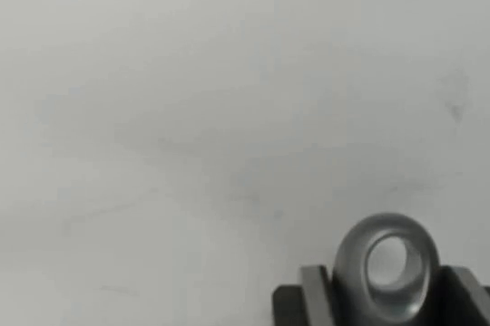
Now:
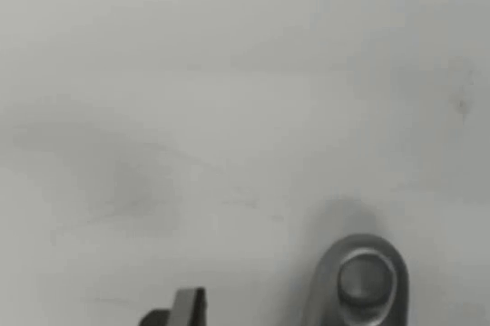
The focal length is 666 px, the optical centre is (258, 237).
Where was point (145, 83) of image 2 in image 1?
[158, 83]
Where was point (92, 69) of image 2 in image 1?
[109, 68]
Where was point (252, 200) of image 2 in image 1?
[256, 196]
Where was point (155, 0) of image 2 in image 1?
[170, 7]
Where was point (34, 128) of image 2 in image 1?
[54, 122]
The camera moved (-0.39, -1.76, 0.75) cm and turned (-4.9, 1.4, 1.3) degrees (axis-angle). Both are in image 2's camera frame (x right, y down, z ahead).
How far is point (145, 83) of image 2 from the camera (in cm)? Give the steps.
Match in image 1: (158, 83)
Lens distortion: small
Corrected for the turn = (158, 83) rotated by (4.9, -1.4, -1.3) degrees = (134, 23)
Shift in y = 23 - 83 = -60 px
Pixels from centre = 23 - 237 = -214 px
Depth = (focal length · move down - pixels from centre · move ahead) / shift = (666 · (-1.76) - (-214) · 0.75) / (-60) = (-1172.16 - (-160.5)) / (-60) = -1011.66 / (-60) = 16.9 cm
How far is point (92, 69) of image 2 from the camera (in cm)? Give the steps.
Match in image 1: (109, 68)
Lens distortion: small
Corrected for the turn = (109, 68) rotated by (4.9, -1.4, -1.3) degrees = (83, 8)
Shift in y = 8 - 69 = -61 px
Pixels from centre = 8 - 237 = -229 px
Depth = (focal length · move down - pixels from centre · move ahead) / shift = (666 · (-1.76) - (-229) · 0.75) / (-61) = (-1172.16 - (-171.75)) / (-61) = -1000.41 / (-61) = 16.4 cm
